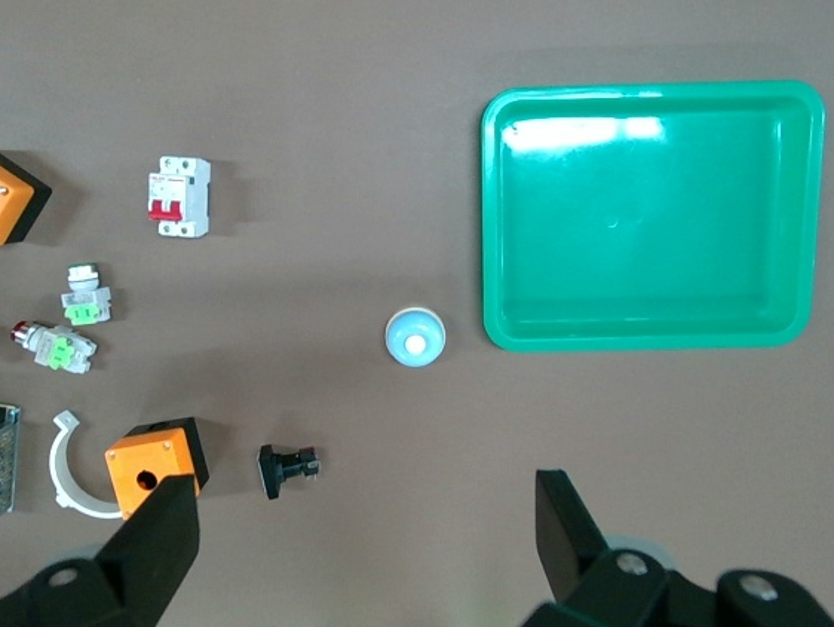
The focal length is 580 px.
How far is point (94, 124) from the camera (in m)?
0.598
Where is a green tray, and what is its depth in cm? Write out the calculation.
Pixel: (649, 210)
Opposite edges: (483, 219), (817, 213)
Span in pixels = sqrt((817 - 483)^2 + (219 - 213)^2) = 334 px
Physical span: about 33.3 cm
Distance = focal length * physical span / span in pixels = 580 * 33.3 / 334 = 57.8 cm
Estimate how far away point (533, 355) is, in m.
0.623
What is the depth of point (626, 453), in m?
0.636
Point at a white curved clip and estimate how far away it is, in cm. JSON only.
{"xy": [71, 496], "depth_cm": 64.2}
